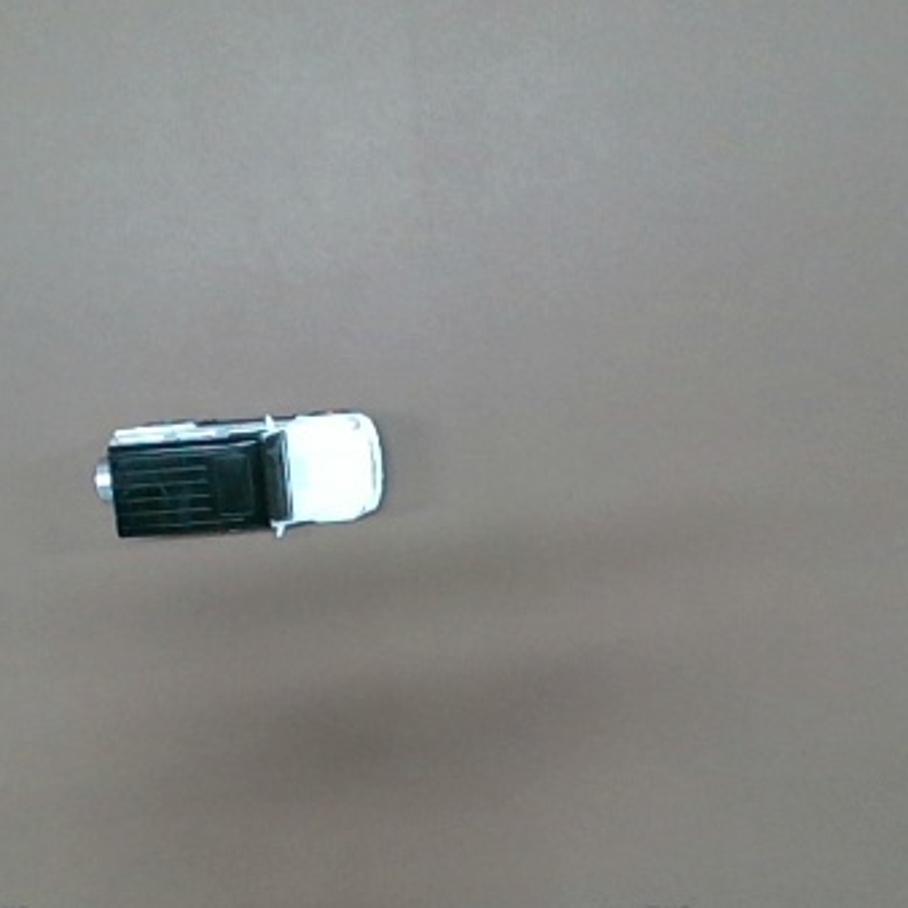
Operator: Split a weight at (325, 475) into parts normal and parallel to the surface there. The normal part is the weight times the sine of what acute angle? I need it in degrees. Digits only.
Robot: 77
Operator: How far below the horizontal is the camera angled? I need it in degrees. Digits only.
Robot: 83
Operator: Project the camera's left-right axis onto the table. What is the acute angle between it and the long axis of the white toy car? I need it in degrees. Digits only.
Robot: 2
